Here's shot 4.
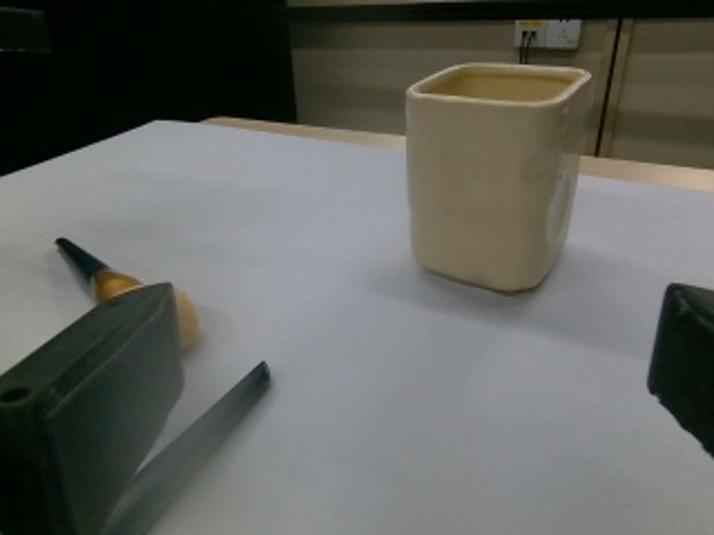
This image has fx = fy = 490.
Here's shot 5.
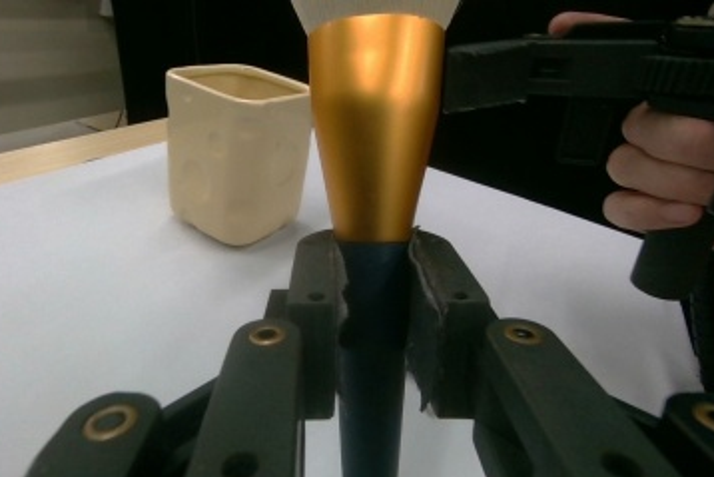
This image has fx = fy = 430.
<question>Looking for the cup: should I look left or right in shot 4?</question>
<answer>Right</answer>
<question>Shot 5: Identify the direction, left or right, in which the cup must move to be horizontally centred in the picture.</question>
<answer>Right</answer>
